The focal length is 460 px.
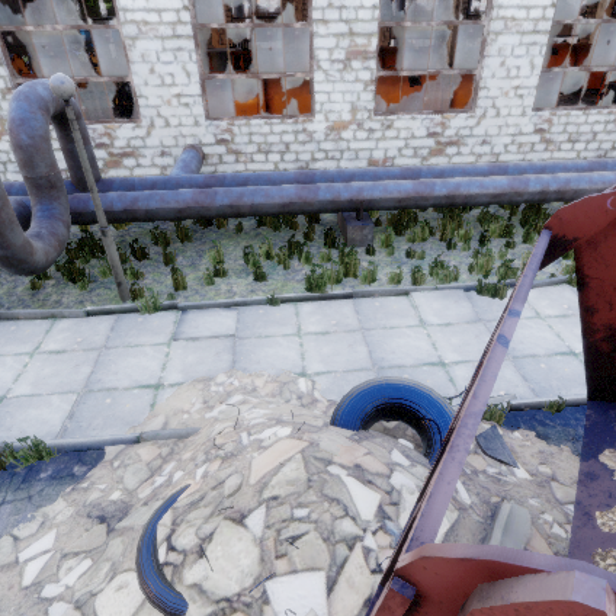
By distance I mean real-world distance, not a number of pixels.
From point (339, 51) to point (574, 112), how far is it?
273 inches

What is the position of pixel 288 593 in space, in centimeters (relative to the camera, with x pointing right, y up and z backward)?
(-13, -197, -306)

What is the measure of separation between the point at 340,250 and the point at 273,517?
643 cm

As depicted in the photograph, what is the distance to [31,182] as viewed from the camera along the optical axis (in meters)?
8.11

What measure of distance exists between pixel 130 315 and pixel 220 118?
23.6 feet

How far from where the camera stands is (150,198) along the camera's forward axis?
9346mm

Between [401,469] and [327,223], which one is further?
[327,223]

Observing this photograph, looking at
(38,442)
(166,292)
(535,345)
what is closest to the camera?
(38,442)

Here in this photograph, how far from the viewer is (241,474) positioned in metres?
3.81

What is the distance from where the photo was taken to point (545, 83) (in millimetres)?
26010

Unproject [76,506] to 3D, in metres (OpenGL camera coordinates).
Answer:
(-2.35, -2.03, -4.69)

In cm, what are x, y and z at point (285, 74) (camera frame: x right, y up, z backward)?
(-54, 594, -1255)

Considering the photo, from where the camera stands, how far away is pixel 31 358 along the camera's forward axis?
23.0ft

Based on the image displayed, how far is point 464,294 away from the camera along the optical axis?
26.7 feet

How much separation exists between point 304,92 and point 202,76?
4.05 m

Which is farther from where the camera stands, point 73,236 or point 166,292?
point 73,236

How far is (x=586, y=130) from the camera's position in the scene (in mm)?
13664

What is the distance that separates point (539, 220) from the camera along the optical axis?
10.6 metres

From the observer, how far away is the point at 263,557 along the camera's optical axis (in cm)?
322

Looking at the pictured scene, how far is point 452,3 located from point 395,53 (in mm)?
5983

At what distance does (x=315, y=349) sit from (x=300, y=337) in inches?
15.7

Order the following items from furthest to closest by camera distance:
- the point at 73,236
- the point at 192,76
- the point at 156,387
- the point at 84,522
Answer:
1. the point at 192,76
2. the point at 73,236
3. the point at 156,387
4. the point at 84,522

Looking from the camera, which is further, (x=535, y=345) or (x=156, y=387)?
(x=535, y=345)
